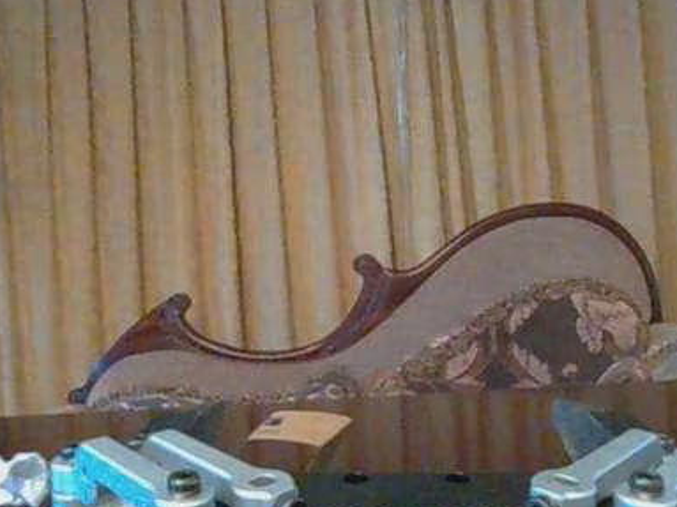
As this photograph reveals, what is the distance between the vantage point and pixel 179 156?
2541 millimetres

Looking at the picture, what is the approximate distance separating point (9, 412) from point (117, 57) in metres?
1.37

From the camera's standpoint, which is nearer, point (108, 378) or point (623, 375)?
point (623, 375)

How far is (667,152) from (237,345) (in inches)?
65.97

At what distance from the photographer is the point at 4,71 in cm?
260.9

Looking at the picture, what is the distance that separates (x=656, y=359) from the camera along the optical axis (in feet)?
5.03

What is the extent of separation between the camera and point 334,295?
2504mm

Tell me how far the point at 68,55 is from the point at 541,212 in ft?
5.96

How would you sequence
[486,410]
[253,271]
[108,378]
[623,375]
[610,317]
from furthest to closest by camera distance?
[253,271]
[108,378]
[610,317]
[623,375]
[486,410]

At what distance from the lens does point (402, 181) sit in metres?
2.48

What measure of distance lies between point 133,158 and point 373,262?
1.10m

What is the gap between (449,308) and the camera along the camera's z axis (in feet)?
6.13

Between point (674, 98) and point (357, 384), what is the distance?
1.57 m

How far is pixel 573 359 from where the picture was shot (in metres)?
1.61

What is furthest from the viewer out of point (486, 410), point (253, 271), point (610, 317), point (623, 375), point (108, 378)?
point (253, 271)

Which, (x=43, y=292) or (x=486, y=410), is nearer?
(x=486, y=410)

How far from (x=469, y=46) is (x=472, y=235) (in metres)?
0.87

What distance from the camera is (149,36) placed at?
255.9 cm

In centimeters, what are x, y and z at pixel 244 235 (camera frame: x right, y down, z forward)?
(-33.8, -6.5, 252.9)

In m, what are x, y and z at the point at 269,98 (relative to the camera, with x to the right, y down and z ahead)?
(-0.247, -0.565, 2.514)

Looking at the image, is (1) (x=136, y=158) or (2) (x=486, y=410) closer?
(2) (x=486, y=410)

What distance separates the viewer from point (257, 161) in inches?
99.22

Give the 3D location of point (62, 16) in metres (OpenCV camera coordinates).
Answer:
(-1.025, -0.884, 2.589)
